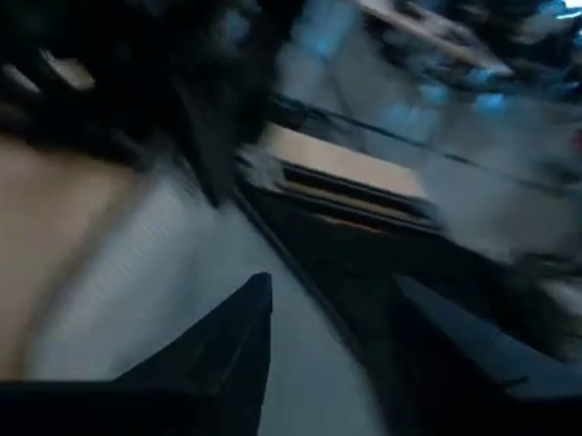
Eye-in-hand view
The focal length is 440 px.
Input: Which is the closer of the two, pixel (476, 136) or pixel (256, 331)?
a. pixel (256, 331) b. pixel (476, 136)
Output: a
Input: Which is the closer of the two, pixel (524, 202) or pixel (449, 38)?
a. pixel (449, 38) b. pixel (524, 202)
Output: a
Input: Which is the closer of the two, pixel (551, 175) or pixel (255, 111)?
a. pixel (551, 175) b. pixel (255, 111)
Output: b
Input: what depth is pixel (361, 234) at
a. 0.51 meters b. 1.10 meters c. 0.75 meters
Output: a
